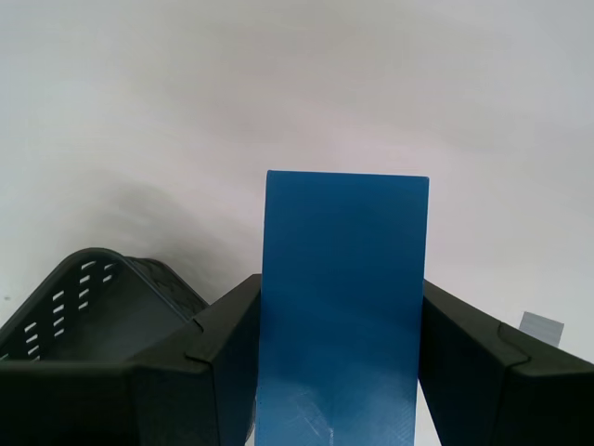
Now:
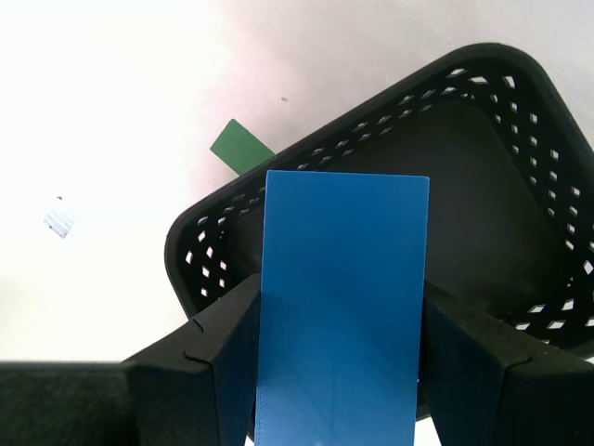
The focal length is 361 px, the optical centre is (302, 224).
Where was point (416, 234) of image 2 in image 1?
moved
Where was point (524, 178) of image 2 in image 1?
hidden
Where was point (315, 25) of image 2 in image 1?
[13, 242]
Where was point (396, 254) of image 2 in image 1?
moved
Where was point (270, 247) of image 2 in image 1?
moved
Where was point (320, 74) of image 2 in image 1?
[30, 281]
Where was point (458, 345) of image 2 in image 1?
on the gripper
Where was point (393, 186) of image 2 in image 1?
moved
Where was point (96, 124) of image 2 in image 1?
out of view
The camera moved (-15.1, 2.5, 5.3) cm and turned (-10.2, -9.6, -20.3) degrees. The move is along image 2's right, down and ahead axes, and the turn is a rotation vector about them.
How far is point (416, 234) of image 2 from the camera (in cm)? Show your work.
Same point in image 1: it moved, so can't triangulate
Depth: about 8.6 cm
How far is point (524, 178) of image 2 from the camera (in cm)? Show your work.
Same point in image 1: hidden, so can't triangulate
Depth: about 19.6 cm
